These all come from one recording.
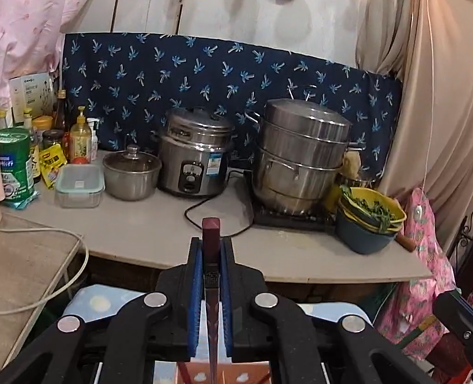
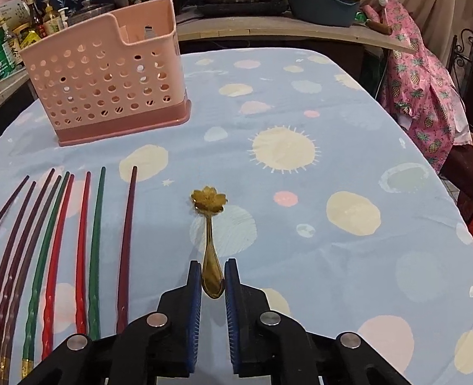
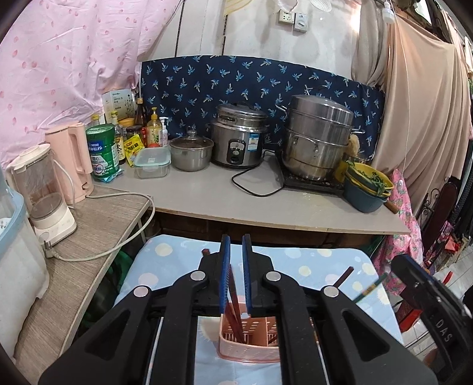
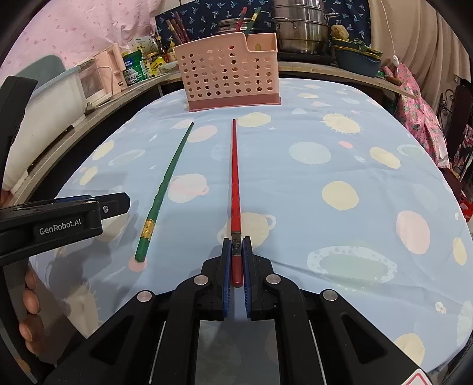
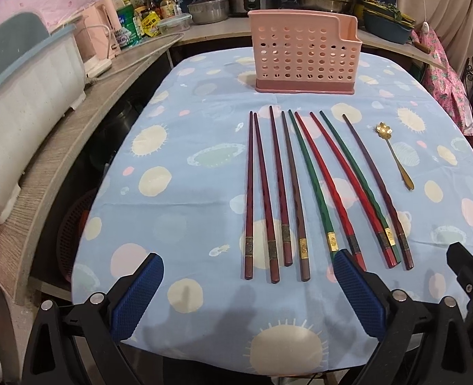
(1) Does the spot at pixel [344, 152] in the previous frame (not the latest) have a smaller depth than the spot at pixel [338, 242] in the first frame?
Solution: yep
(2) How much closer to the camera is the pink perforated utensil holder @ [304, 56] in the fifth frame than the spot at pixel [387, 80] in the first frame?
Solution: 30.2 in
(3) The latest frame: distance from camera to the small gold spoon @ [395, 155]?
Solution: 8.9 in
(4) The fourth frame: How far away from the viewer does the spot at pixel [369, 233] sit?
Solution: 4.6 in
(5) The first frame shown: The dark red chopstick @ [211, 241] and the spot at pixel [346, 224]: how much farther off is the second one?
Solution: 28.4 in
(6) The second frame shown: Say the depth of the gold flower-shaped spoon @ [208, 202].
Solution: 7.9 in
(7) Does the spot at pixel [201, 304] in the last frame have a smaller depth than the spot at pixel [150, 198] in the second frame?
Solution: yep
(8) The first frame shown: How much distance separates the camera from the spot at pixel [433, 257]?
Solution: 34.6 in
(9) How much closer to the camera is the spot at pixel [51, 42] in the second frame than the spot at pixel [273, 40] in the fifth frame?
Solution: 2.8 in
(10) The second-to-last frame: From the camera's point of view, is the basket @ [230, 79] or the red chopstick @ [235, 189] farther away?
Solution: the basket
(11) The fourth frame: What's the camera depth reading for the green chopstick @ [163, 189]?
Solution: 7.2 in
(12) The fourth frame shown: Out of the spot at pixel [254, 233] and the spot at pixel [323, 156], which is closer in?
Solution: the spot at pixel [254, 233]
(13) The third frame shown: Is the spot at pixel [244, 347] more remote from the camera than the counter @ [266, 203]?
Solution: nope
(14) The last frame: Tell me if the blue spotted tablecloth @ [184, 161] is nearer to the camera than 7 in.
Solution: nope
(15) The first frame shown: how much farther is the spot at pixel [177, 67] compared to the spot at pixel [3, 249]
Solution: 20.6 in
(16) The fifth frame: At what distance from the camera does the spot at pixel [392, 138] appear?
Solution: 9.6 in
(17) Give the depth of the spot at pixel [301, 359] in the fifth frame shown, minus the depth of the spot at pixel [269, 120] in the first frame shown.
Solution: -26.8 in
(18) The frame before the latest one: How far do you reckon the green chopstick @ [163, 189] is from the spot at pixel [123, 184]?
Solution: 2.9 in
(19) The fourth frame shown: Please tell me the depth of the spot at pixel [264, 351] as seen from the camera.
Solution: 3.1 in
